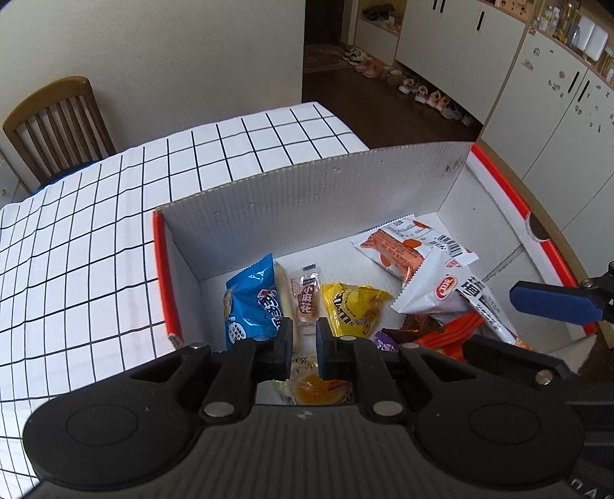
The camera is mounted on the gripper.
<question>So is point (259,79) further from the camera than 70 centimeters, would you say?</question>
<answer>Yes</answer>
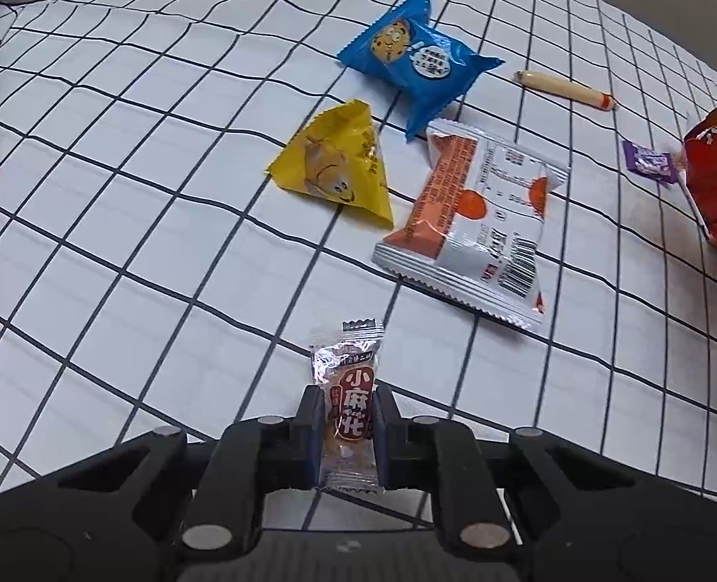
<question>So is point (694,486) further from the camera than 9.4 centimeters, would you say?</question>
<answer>Yes</answer>
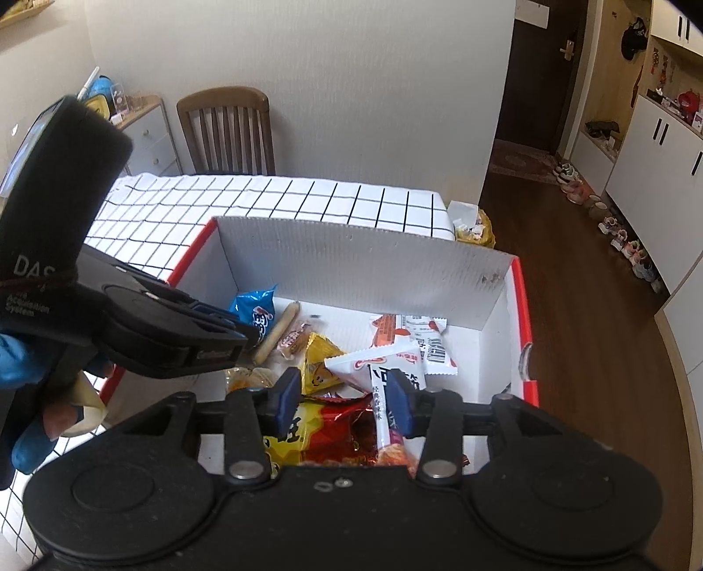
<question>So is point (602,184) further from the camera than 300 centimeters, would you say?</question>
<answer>No</answer>
